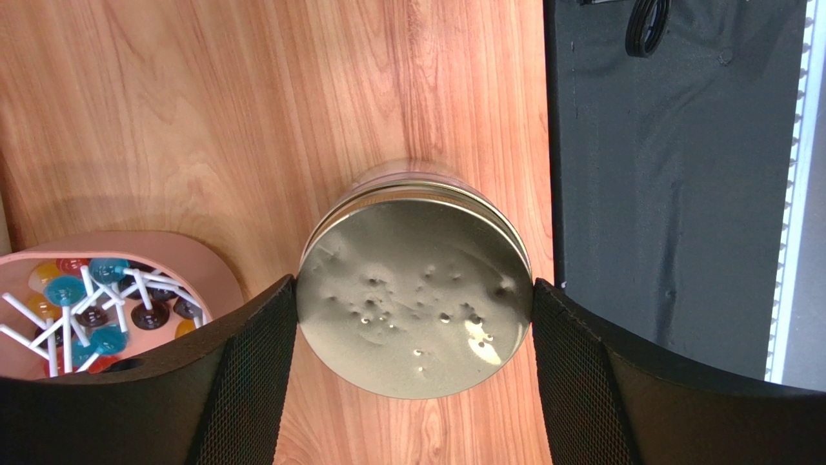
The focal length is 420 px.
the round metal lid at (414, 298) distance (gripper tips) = 1.7 cm
